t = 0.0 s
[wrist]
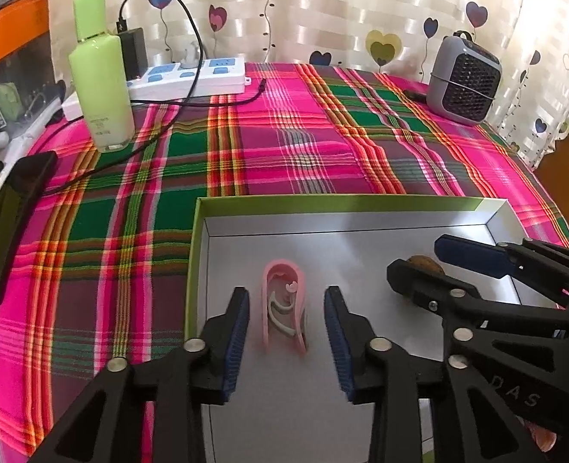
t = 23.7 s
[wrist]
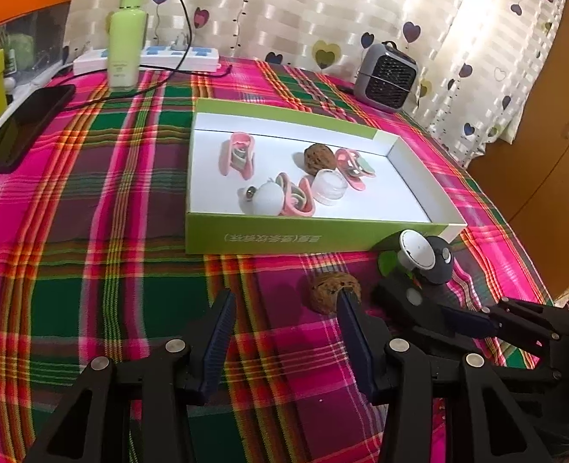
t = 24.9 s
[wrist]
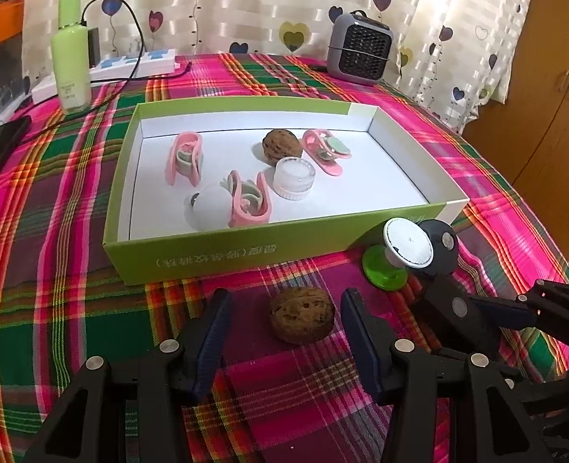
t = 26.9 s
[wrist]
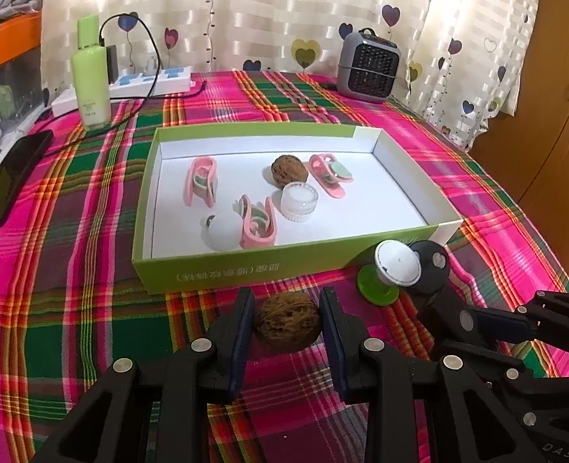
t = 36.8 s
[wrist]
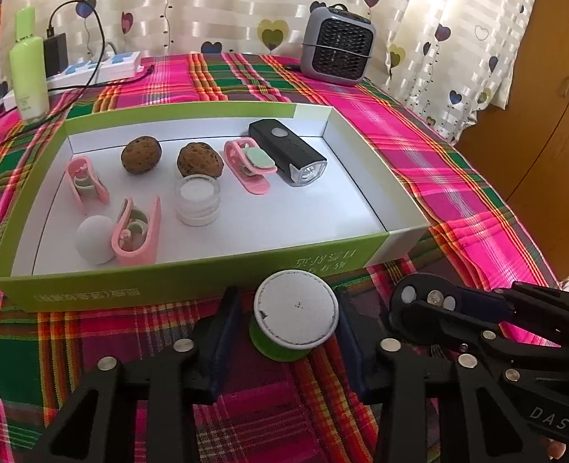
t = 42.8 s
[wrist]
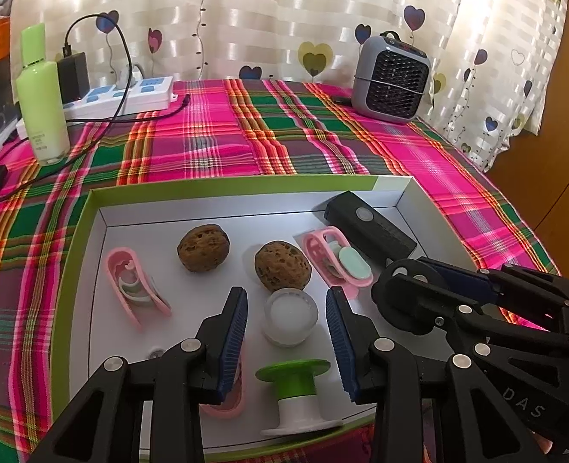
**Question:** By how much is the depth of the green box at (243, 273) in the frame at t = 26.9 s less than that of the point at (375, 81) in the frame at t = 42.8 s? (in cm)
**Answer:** 16.7

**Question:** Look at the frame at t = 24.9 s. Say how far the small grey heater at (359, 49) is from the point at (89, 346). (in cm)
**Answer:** 51.4

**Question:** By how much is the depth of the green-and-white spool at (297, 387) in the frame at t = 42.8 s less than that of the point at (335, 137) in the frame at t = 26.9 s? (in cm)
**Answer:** 17.2

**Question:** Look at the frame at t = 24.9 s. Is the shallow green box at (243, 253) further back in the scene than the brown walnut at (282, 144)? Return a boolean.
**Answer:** false

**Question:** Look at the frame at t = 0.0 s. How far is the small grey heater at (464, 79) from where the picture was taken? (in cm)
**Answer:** 26.2

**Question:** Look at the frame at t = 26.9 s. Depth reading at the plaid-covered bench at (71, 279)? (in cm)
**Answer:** 13.6

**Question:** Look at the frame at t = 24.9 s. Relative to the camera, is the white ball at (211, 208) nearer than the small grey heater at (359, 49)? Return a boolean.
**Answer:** true

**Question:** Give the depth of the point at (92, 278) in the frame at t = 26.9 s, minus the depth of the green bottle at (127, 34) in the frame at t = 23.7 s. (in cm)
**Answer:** -6.2

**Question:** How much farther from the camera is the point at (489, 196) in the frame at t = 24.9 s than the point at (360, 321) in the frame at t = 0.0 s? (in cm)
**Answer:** 16.8

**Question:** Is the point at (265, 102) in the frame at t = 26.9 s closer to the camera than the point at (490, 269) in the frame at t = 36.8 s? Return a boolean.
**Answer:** false

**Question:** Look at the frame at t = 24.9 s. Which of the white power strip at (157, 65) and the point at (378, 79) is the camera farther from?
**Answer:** point at (378, 79)

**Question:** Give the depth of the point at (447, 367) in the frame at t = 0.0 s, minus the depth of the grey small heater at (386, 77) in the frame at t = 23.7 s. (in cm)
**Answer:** -35.3

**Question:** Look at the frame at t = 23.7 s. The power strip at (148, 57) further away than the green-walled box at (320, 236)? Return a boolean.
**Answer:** true

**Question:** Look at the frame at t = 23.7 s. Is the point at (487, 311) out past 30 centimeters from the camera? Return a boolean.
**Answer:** false

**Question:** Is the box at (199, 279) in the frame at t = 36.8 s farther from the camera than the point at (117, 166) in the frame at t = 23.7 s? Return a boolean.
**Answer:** false

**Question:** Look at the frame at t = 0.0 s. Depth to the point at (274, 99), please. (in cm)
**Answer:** 28.0

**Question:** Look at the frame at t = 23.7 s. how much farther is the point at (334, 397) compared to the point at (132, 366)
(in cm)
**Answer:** 5.5

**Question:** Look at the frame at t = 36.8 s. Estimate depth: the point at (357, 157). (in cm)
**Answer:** 20.0

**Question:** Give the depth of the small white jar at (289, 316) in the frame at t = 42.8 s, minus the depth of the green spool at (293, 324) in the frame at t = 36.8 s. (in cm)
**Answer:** 2.9

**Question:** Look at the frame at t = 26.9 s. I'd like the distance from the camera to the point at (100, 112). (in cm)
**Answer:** 25.2

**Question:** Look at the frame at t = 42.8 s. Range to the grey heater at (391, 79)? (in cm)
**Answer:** 31.4

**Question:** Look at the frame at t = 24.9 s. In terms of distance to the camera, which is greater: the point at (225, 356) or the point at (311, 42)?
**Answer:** point at (311, 42)

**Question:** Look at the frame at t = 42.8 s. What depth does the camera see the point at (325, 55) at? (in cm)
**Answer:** 43.8

